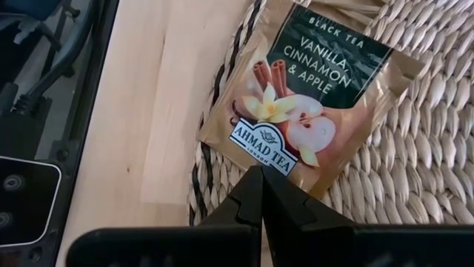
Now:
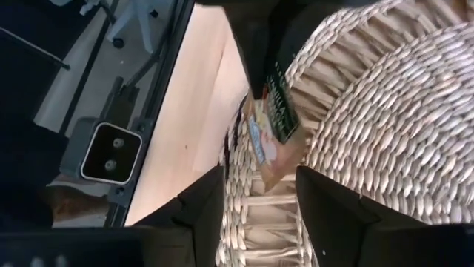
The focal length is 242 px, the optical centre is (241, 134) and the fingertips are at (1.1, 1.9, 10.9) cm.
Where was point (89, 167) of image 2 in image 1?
out of view
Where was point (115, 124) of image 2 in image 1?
[9, 155]
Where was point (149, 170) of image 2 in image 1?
[78, 213]
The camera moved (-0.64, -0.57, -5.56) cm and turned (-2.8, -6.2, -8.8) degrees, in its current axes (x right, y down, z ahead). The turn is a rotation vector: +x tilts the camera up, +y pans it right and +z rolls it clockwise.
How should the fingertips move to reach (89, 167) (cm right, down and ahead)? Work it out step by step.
Match in image 1: out of view, so can't triangulate
Estimated depth ~ 17.4 cm
Right of the camera ~ -11.1 cm
Down from the camera ~ 2.4 cm
From the fingertips = (right, down, depth) - fingertips = (-11.1, 2.4, 17.4) - (1.1, 1.9, 10.9) = (-12.2, 0.5, 6.5) cm
Between the fingers? no
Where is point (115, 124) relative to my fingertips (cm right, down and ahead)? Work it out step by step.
Match in image 1: (9, 155)
Lens distortion: small
With the camera's turn undone = (9, 155) rotated by (2.8, 6.2, 8.8) degrees = (55, 111)
Disparity in x = 55 - 115 = -60 px
Pixels from centre = 55 - 241 = -186 px
Depth = (focal length * move right - pixels from centre * move ahead) / disparity = (242 * (-0.64) - (-186) * (-5.56)) / (-60) = (-154.88 - 1034.16) / (-60) = -1189.04 / (-60) = 19.8 cm
Right of the camera ~ -10.5 cm
Down from the camera ~ -0.9 cm
From the fingertips = (right, down, depth) - fingertips = (-10.5, -0.9, 19.8) - (1.1, 1.9, 10.9) = (-11.6, -2.8, 8.9) cm
Between the fingers? no
